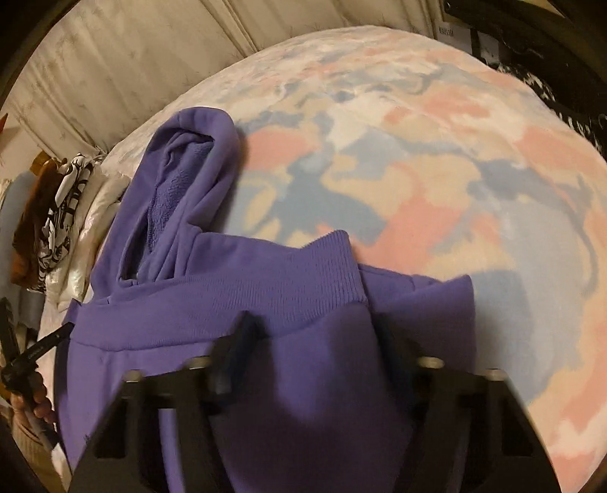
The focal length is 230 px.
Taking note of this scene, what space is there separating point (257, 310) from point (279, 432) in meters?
0.071

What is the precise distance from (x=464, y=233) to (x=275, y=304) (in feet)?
0.473

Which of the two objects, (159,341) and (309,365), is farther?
(159,341)

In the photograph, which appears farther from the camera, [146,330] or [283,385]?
[146,330]

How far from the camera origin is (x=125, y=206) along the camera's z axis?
10.33 inches

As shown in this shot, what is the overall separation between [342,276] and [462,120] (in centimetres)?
25.9

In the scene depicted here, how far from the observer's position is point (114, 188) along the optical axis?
412mm

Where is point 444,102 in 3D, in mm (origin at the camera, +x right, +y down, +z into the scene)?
(186, -206, 229)

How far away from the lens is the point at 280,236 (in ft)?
0.610

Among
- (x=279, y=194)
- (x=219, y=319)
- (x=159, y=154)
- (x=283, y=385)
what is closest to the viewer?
(x=283, y=385)

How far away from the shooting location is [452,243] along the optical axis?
0.147 meters

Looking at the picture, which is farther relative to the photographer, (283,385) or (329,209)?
(329,209)

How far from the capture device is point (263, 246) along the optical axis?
176 millimetres

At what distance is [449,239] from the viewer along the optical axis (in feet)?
0.490

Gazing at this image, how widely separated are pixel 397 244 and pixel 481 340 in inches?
3.59

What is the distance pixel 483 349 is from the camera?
0.109m

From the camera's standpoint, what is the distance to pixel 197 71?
83.7 cm

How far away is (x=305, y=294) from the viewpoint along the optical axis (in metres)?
0.128

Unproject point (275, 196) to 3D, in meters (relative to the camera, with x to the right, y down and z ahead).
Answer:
(-0.029, -0.052, 0.211)

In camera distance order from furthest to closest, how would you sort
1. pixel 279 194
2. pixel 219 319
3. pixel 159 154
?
pixel 159 154, pixel 279 194, pixel 219 319

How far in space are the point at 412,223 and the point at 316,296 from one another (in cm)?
9.4

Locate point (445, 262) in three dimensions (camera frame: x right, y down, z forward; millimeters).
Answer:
(95, 7, 142)

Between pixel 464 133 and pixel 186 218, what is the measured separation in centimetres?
31.1
